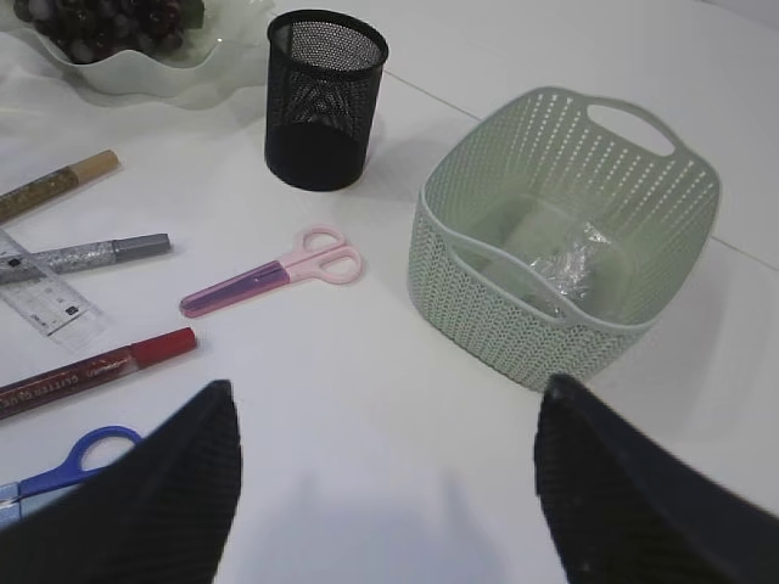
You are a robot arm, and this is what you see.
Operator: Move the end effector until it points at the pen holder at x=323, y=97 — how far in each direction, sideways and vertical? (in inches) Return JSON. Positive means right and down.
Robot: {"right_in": -1.4, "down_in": -0.5}
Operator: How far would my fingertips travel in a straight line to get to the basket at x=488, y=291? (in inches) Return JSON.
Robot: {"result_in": 8.2}
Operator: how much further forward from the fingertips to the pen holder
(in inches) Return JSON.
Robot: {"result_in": 12.2}
